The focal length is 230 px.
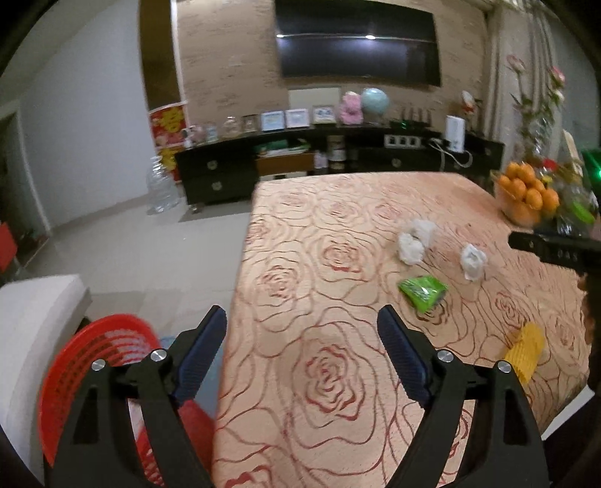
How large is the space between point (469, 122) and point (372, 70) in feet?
2.946

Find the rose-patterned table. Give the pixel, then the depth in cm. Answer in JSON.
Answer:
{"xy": [319, 270], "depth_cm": 32.0}

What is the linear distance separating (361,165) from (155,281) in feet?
4.153

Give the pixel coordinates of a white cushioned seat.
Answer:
(33, 316)

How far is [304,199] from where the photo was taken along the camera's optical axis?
1.673ft

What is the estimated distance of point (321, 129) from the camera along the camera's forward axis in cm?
119.9

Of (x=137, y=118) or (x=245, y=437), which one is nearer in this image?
(x=245, y=437)

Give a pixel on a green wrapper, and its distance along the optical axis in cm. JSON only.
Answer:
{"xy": [422, 292], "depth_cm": 23.5}

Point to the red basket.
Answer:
(82,375)

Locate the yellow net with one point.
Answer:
[526, 351]

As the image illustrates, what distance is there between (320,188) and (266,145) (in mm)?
937

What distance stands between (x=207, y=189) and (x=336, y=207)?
3.741 ft

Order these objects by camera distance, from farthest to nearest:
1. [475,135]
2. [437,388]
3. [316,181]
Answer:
1. [475,135]
2. [316,181]
3. [437,388]

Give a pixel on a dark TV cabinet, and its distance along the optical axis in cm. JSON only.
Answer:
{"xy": [301, 161], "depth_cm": 135.1}

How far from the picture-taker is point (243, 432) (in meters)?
0.153

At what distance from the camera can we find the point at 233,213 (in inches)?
54.95

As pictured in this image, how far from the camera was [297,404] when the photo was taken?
0.577ft

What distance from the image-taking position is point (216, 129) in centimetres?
127.3

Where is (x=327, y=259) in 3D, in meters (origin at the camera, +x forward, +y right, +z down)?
(0.337, 0.038, 0.014)

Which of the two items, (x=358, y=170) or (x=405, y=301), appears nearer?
(x=405, y=301)

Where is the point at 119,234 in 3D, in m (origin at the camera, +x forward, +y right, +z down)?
(1.408, -1.418, -0.121)

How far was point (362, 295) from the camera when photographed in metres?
0.275

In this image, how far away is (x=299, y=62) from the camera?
1165mm
